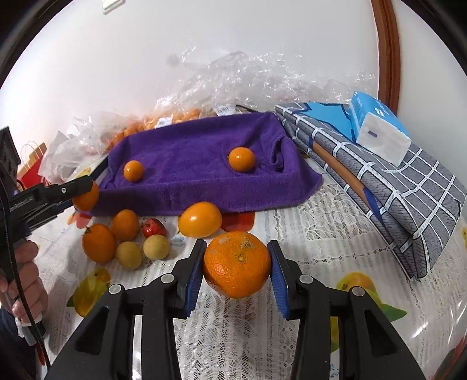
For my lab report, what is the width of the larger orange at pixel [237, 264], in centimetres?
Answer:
4 centimetres
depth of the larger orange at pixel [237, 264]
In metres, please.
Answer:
0.09 metres
